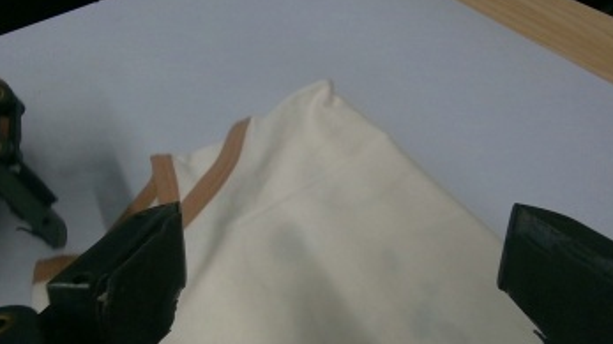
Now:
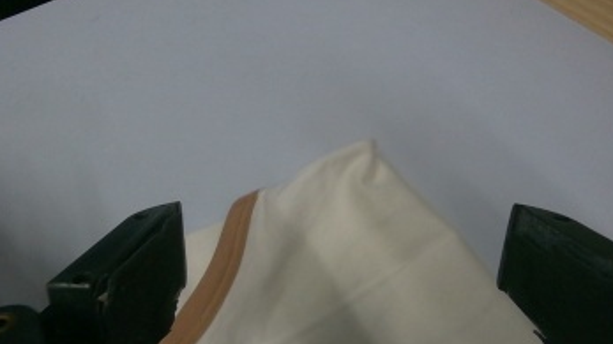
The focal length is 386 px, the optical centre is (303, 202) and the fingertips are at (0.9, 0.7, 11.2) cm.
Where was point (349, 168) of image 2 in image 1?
[315, 98]
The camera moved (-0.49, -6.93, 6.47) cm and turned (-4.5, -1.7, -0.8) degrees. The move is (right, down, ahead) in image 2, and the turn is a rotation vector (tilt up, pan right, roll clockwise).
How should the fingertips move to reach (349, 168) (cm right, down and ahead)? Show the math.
In image 1: (315, 98)
Lens distortion: small
Without the rotation = (315, 98) rotated by (4.5, 1.7, 0.8) degrees = (329, 65)
Parallax in y = 65 - 168 = -103 px
Pixels from centre = 65 - 202 = -137 px
Depth = (focal length * move down - pixels from centre * move ahead) / parallax = (386 * (-6.93) - (-137) * 6.47) / (-103) = (-2674.98 - (-886.39)) / (-103) = -1788.59 / (-103) = 17.4 cm
Right of the camera = (x - centre x) * depth / focal length = (349 - 303) * 17.4 / 386 = 2.1 cm
Down from the camera = (y - centre y) * depth / focal length = (168 - 202) * 17.4 / 386 = -1.5 cm
From the fingertips = (right, down, depth) - fingertips = (2.1, -1.5, 17.4) - (0.9, 0.7, 11.2) = (1.2, -2.2, 6.2) cm
Would closing now pinch that exact spot? no
